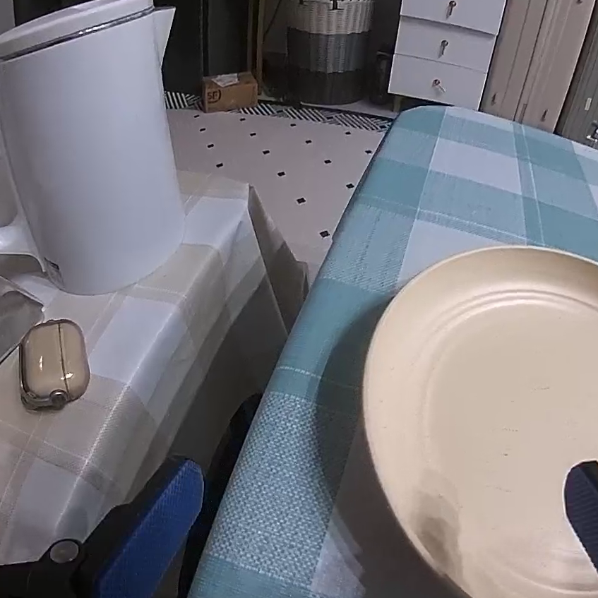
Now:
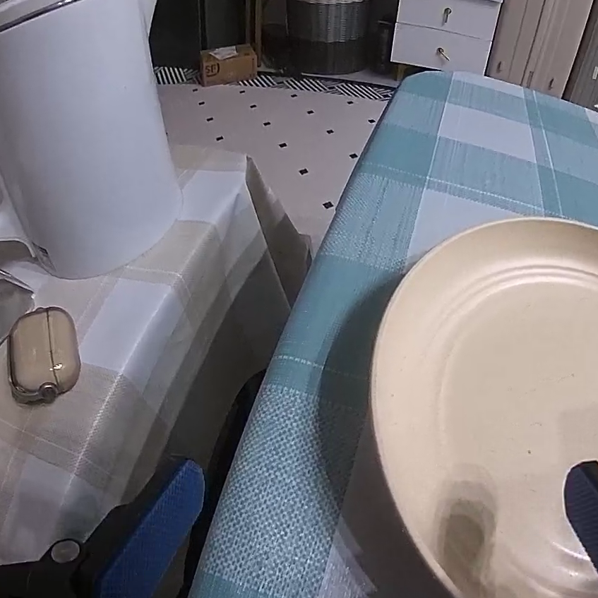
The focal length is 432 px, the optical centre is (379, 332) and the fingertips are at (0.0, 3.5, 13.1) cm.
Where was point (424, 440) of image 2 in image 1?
[411, 443]
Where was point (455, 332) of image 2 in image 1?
[440, 348]
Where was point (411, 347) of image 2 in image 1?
[400, 360]
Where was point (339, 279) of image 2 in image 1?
[335, 300]
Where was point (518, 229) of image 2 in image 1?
[501, 256]
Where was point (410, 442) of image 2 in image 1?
[398, 444]
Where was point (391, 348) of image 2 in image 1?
[381, 360]
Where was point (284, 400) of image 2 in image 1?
[285, 405]
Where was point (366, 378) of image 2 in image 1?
[359, 388]
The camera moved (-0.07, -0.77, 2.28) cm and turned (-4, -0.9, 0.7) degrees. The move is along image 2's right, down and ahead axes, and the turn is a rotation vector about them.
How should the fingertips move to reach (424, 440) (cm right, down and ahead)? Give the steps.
In image 1: (411, 443)
Lens distortion: small
Corrected for the turn = (411, 443) rotated by (4, 0.9, -0.7) degrees = (418, 411)
Shift in y = 411 − 440 = -29 px
Pixels from centre = 411 − 332 = 79 px
Depth = (focal length × move down − pixels from centre × move ahead) / shift = (432 × (-0.77) − 79 × 2.28) / (-29) = (-332.64 − 180.12) / (-29) = -512.76 / (-29) = 17.7 cm
Right of the camera = (x − centre x) × depth / focal length = (424 − 379) × 17.7 / 432 = 1.8 cm
Down from the camera = (y − centre y) × depth / focal length = (440 − 332) × 17.7 / 432 = 4.4 cm
From the fingertips = (right, down, depth) − fingertips = (1.8, 4.4, 17.7) − (0.0, 3.5, 13.1) = (1.8, 0.9, 4.6) cm
Is that point where the fingertips would close? no
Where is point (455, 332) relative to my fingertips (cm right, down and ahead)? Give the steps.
In image 1: (440, 348)
Lens distortion: small
Corrected for the turn = (440, 348) rotated by (4, 0.9, -0.7) degrees = (447, 317)
Shift in y = 317 − 332 = -15 px
Pixels from centre = 317 − 332 = -15 px
Depth = (focal length × move down − pixels from centre × move ahead) / shift = (432 × (-0.77) − (-15) × 2.28) / (-15) = (-332.64 − (-34.2)) / (-15) = -298.44 / (-15) = 19.9 cm
Right of the camera = (x − centre x) × depth / focal length = (455 − 379) × 19.9 / 432 = 3.5 cm
Down from the camera = (y − centre y) × depth / focal length = (332 − 332) × 19.9 / 432 = 0.0 cm
From the fingertips = (right, down, depth) − fingertips = (3.5, 0.0, 19.9) − (0.0, 3.5, 13.1) = (3.5, -3.5, 6.8) cm
Is that point where the fingertips would close? no
